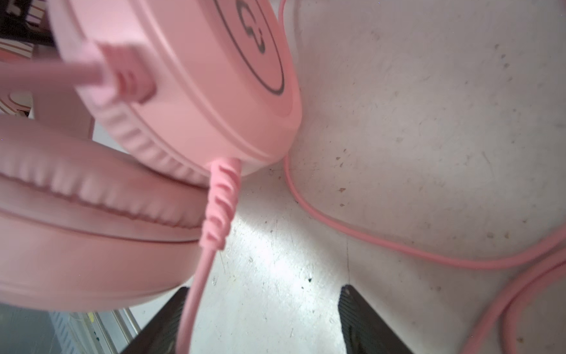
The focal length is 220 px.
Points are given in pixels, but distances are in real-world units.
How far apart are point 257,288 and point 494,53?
7.91 inches

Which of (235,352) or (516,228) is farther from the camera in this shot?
(235,352)

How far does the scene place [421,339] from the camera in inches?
5.01

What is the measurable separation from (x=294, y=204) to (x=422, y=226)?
7.9 centimetres

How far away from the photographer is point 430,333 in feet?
0.413

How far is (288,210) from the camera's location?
0.164 meters

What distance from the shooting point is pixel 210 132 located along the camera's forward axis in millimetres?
66

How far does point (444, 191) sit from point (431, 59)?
75mm

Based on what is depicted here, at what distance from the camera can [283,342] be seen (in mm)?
156

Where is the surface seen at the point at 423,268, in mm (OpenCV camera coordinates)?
(78, 48, 130)

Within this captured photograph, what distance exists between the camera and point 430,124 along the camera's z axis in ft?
0.444

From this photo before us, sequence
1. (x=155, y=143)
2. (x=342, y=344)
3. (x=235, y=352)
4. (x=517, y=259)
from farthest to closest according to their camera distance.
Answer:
1. (x=235, y=352)
2. (x=342, y=344)
3. (x=517, y=259)
4. (x=155, y=143)

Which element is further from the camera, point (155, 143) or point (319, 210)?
point (319, 210)

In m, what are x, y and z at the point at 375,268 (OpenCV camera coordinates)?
(0.056, 0.052, 0.139)

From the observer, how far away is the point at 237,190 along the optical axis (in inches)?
2.80

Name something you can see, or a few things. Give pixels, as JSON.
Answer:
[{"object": "pink cord", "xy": [196, 283]}]

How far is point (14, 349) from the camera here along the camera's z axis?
31.8 cm

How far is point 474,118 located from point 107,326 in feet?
1.230
